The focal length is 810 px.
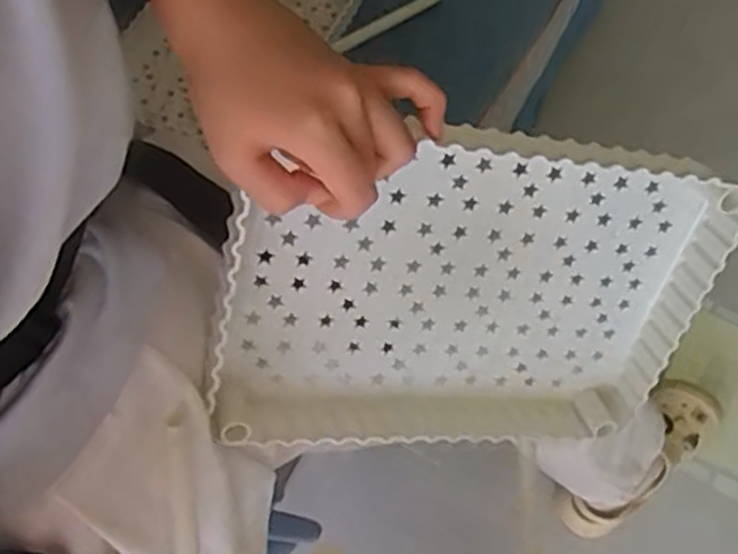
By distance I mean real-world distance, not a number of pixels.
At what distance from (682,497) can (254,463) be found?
802 mm

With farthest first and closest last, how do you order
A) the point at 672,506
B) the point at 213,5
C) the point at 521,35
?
the point at 672,506, the point at 521,35, the point at 213,5

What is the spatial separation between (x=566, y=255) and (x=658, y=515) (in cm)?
73.4

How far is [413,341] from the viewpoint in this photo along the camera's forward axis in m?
0.492

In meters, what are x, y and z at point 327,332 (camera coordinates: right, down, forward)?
(-0.024, 0.032, 0.470)

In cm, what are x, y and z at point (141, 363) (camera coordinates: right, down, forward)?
(-10.9, 4.2, 38.7)

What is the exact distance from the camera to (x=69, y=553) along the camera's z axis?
38.4 cm

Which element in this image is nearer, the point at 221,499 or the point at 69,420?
the point at 69,420

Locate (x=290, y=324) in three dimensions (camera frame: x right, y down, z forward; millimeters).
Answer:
(-44, 27, 460)

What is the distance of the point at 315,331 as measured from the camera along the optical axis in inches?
18.36

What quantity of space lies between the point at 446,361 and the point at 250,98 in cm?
23.2

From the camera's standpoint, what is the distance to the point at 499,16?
0.906m

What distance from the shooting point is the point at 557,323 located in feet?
1.681

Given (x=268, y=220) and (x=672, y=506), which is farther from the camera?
(x=672, y=506)

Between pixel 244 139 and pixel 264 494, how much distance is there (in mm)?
233

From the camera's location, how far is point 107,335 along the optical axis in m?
0.382

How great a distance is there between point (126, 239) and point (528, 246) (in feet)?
0.738

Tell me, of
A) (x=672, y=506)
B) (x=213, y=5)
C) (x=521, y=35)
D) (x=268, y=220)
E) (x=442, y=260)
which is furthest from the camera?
(x=672, y=506)

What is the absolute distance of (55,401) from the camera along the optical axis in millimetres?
372

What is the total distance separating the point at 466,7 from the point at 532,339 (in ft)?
1.716

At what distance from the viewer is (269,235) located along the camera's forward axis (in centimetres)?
42.4

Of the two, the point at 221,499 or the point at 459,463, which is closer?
the point at 221,499

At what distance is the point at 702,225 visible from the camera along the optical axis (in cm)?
49.2
